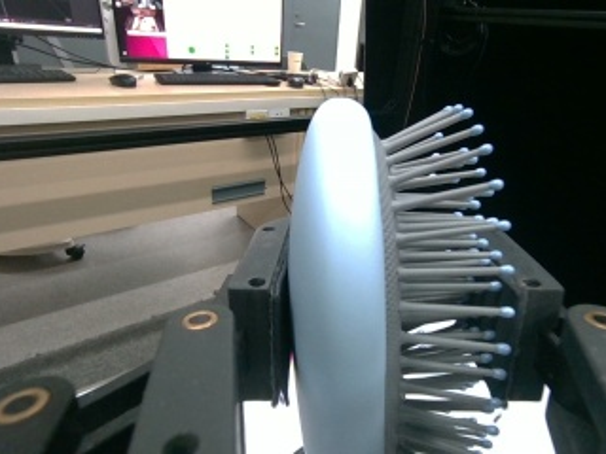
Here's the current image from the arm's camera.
Does pixel (258, 362) appear deeper in the image than pixel (546, 133)?
no
depth of pixel (252, 222)
(Unit: feet) Tell me briefly.
I'd say 6.8 feet.
Compare pixel (239, 89) with pixel (550, 48): which one is closer to the camera? Tell me briefly.
That would be pixel (550, 48).
From the camera, how far is pixel (260, 167) in feet? Tell me briefly.
It's 5.1 feet away.
Quick one: depth of pixel (313, 84) in feet? Tell me briefly.
About 5.3 feet.
How far apart, point to point, are pixel (546, 133) and pixel (239, 89) in feet? Tell me briefly.
Best guess: 3.3 feet.
What is the Euclidean distance between pixel (313, 84) and pixel (550, 48) in feet? Tell me briefly.
Straight line: 2.7 feet.
